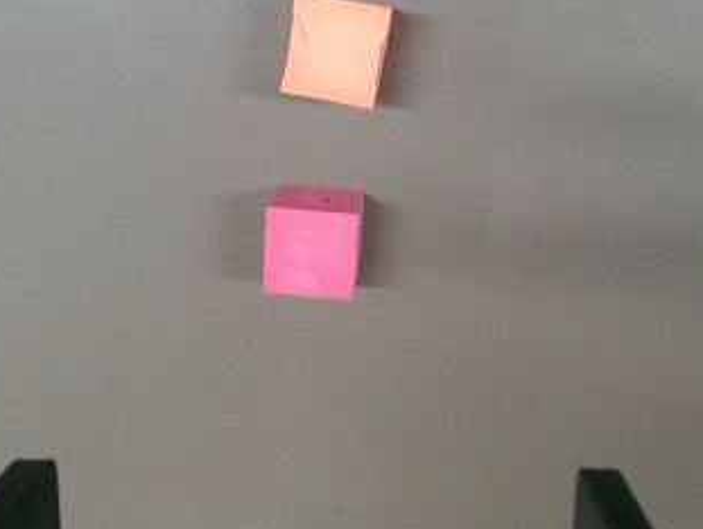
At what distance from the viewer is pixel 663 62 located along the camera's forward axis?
1.881ft

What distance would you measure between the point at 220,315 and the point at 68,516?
0.707ft

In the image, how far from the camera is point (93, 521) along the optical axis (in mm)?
717

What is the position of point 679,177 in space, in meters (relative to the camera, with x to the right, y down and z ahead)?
(0.227, -0.060, 0.597)

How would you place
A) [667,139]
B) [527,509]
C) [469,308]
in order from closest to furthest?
1. [667,139]
2. [469,308]
3. [527,509]

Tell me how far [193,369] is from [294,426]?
3.45 inches

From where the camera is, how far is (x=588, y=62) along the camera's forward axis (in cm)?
57.7

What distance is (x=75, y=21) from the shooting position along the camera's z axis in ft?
1.943

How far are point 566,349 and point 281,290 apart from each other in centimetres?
21.6

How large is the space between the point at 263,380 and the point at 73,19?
0.962ft

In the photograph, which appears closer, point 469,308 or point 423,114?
point 423,114

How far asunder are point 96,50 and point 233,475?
0.335 metres

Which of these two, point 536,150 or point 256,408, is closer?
point 536,150

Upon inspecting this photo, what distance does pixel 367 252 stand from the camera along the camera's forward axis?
0.630 metres

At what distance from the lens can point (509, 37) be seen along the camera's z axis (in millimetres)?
576

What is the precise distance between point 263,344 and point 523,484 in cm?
22.5

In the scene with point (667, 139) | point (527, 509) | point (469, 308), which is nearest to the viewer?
point (667, 139)

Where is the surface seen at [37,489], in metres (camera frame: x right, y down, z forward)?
(-0.050, 0.036, 0.145)

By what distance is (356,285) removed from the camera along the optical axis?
638mm

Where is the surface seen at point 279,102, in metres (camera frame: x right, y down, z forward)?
(-0.050, -0.112, 0.601)

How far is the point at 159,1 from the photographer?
0.584 meters

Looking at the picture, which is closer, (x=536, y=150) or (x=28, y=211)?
(x=536, y=150)

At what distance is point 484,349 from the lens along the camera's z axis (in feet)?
2.122
